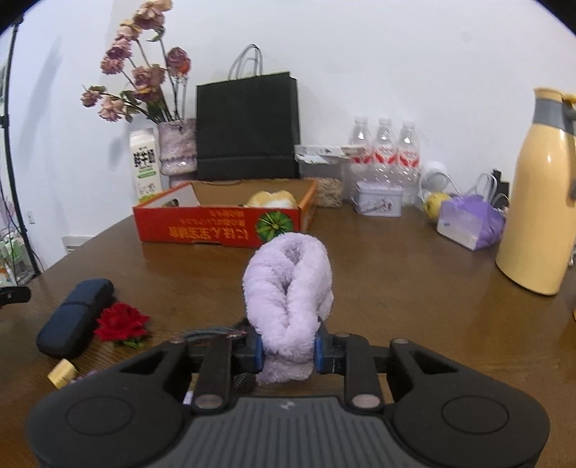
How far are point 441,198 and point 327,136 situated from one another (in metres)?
0.332

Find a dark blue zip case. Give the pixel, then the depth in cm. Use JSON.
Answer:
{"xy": [73, 317], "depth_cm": 22.8}

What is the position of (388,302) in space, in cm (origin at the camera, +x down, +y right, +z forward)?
(5.0, 11.8, 29.9)

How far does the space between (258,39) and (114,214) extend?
0.814 meters

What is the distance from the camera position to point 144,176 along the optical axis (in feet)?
2.020

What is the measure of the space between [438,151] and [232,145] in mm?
538

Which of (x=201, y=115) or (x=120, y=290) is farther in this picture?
(x=201, y=115)

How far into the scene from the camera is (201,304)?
30.4 centimetres

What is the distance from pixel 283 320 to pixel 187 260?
33.1cm

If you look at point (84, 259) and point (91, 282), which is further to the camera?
point (84, 259)

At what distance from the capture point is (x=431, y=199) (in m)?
0.510

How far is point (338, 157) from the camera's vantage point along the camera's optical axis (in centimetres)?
54.5

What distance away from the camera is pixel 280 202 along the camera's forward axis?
49.1cm

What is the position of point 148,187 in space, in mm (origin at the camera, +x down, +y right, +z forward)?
(-194, -379, 634)

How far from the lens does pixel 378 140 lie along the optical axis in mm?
606

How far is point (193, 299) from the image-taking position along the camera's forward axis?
0.314 metres

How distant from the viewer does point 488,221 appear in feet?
1.330

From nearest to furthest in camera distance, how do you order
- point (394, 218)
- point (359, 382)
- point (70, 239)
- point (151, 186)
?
point (359, 382), point (394, 218), point (151, 186), point (70, 239)
